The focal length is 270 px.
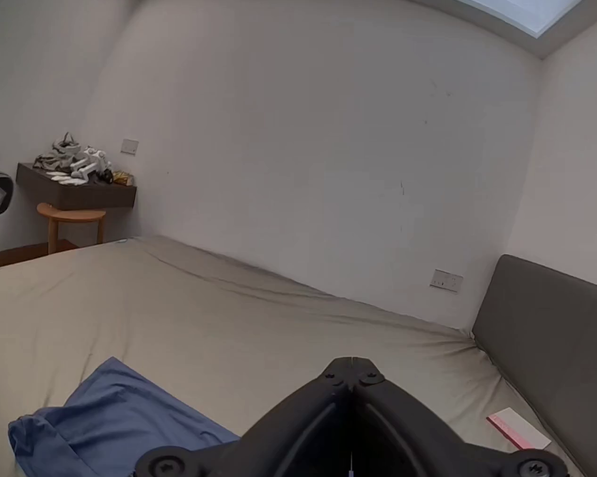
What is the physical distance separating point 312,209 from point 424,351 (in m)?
0.880

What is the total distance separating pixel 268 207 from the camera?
4.706 ft

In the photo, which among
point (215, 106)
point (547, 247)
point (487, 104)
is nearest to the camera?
point (547, 247)

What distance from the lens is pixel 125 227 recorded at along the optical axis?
66.38 inches

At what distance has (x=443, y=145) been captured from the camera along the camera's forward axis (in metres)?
1.197

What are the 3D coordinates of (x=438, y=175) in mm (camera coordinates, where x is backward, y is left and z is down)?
(-1222, -712, -340)

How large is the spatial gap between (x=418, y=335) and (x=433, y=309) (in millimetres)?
275

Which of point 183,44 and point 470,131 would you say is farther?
point 183,44

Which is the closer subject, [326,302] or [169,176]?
[326,302]

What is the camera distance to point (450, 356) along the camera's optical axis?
0.938 meters

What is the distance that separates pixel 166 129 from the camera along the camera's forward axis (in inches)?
60.37

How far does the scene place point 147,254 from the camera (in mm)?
1239

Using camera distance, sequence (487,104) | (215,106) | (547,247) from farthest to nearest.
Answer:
1. (215,106)
2. (487,104)
3. (547,247)

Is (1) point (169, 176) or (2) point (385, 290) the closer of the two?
(2) point (385, 290)

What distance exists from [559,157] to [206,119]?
193.8cm

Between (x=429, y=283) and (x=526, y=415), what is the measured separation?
2.781 feet

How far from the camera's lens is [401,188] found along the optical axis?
4.180 ft

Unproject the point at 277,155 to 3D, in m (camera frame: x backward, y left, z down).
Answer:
(-1.394, 0.123, -0.443)

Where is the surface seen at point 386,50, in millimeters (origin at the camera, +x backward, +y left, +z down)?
(-1200, -431, -1068)

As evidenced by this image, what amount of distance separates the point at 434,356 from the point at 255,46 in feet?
6.254

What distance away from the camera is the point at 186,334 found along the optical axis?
74.4 cm

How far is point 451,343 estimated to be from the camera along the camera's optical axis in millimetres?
1071

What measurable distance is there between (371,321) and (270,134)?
1093 millimetres
